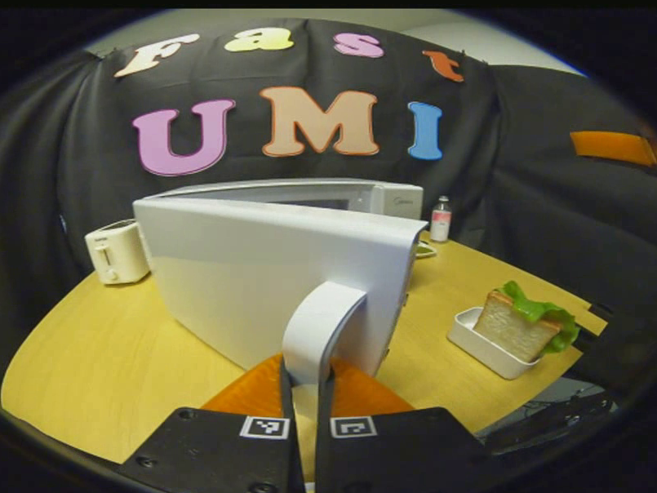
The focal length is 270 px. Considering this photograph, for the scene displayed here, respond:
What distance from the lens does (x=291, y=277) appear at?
0.14 meters

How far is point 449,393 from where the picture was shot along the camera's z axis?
229mm

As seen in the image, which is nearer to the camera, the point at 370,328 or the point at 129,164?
the point at 370,328

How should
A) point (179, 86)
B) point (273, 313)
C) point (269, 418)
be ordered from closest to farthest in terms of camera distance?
1. point (269, 418)
2. point (273, 313)
3. point (179, 86)

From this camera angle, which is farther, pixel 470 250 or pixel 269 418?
pixel 470 250

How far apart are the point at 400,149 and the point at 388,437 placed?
0.90 meters

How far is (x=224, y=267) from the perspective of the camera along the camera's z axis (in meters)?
0.18

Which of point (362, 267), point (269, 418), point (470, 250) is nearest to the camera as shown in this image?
point (269, 418)

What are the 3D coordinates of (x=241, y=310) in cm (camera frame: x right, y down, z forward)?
(-6.8, 5.7, 19.0)

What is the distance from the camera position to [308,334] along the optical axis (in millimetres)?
108

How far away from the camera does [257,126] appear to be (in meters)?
0.65

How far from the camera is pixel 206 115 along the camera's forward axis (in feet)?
1.91

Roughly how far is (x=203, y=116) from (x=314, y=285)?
0.71m

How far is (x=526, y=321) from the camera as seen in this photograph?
219 mm

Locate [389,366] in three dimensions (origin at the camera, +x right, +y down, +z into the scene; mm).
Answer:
(77, 163, 280)

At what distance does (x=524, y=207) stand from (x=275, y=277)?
105.2 cm

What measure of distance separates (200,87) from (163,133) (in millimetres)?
183

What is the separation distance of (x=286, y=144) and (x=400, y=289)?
27.51 inches

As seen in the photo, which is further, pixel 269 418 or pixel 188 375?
pixel 188 375

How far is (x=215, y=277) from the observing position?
7.62 inches

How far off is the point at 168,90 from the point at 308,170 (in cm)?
52.2

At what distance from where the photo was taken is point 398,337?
338 mm

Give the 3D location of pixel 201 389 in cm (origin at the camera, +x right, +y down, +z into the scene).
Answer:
(-14.1, 18.1, 22.5)
